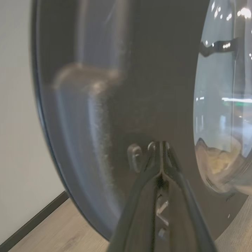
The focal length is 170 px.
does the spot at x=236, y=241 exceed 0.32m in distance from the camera Yes.
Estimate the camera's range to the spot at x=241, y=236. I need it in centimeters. 44.4cm.
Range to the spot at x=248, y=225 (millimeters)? 454mm.
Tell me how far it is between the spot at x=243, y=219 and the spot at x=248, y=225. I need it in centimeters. 2.0cm.
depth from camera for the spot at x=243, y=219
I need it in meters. 0.472m.
